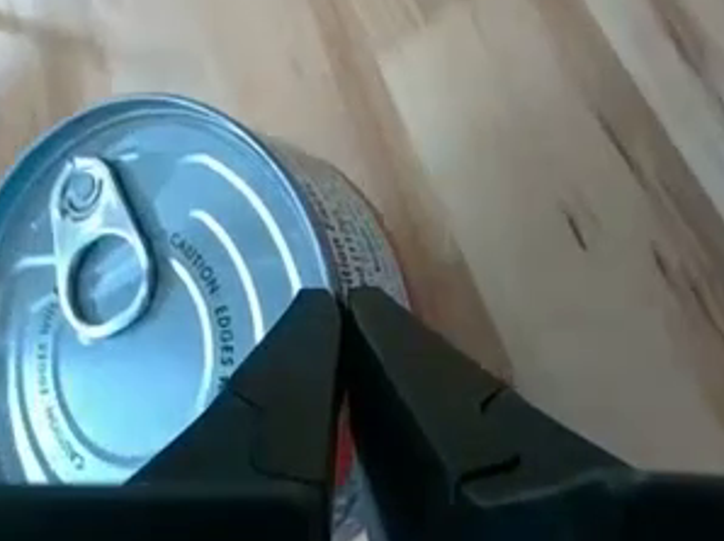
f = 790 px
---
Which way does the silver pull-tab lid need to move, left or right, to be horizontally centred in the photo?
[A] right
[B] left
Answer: A
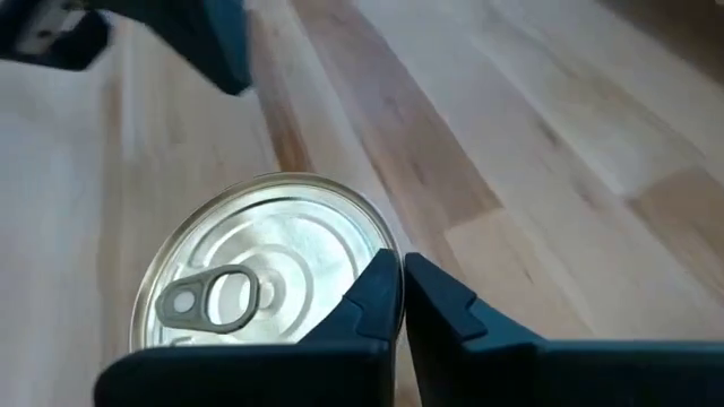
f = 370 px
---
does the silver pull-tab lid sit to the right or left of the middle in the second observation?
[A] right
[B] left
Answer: B
